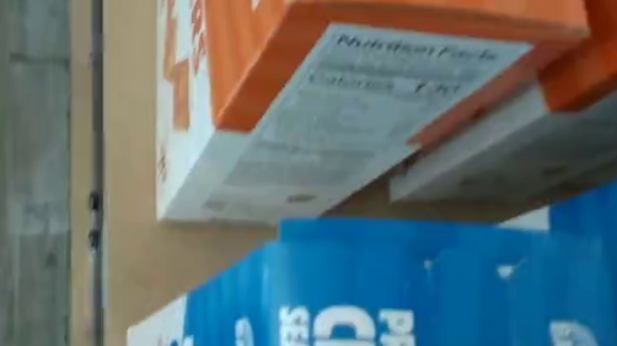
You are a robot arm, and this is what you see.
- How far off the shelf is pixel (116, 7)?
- ~0.000 m
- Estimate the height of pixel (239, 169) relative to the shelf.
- ~0.093 m
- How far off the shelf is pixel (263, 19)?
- ~0.191 m
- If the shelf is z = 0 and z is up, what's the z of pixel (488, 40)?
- ~0.200 m
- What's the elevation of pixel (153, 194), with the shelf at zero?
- ~0.000 m
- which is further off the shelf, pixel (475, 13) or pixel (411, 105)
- pixel (475, 13)
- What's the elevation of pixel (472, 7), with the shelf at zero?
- ~0.211 m
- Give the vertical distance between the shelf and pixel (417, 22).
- ~0.205 m
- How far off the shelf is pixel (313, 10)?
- ~0.207 m
